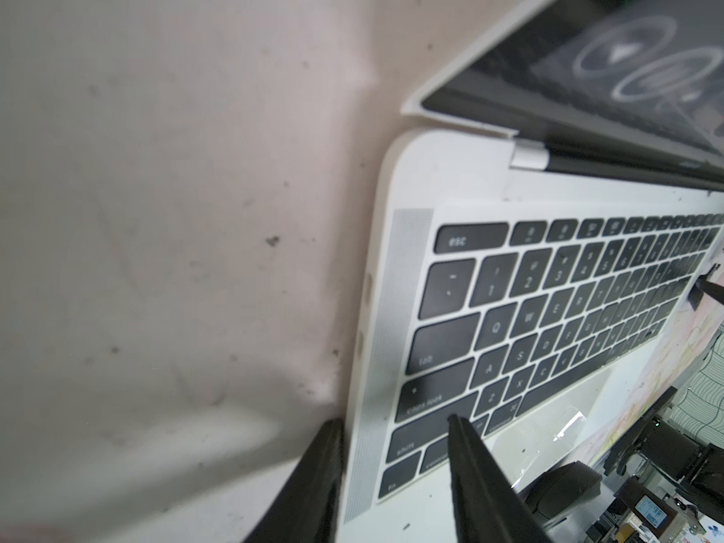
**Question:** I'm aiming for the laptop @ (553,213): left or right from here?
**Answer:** right

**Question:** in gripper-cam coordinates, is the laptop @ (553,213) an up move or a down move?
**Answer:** up

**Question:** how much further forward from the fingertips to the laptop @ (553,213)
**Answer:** ~2.4 cm

